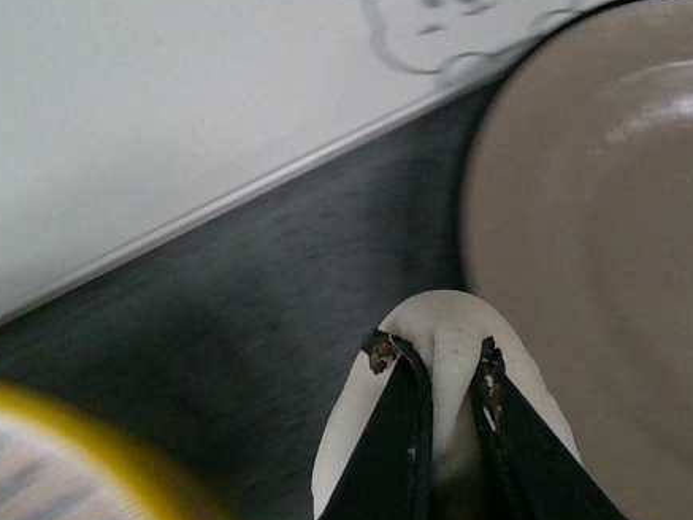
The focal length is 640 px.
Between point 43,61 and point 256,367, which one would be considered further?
point 43,61

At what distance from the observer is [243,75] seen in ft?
0.963

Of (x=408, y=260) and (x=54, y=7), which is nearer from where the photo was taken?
(x=408, y=260)

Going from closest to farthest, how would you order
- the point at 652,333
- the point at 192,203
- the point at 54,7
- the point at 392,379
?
the point at 392,379 < the point at 652,333 < the point at 192,203 < the point at 54,7

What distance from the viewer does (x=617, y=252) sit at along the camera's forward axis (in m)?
0.227

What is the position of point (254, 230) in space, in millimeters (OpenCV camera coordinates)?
(-37, -12, 260)

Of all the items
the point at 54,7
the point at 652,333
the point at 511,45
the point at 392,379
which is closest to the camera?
the point at 392,379

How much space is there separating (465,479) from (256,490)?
0.492ft

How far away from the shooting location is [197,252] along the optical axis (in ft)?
0.839

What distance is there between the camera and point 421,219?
0.258 metres

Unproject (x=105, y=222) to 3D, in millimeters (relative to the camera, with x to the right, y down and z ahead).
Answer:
(-97, -15, 261)

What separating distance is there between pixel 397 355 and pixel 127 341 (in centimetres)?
17.3

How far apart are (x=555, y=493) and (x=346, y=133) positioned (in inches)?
8.86

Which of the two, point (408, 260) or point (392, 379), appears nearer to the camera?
point (392, 379)

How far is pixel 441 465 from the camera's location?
83 mm

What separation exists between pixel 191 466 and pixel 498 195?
140mm

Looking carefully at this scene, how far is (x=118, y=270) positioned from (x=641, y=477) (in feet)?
0.653

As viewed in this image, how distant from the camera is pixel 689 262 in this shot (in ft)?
0.744

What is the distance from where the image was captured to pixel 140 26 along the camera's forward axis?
311 mm

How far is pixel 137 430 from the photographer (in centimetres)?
22.7

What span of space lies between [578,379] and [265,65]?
196mm

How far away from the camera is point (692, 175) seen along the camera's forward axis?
9.42 inches

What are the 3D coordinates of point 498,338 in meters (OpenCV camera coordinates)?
(0.023, 0.012, 0.095)
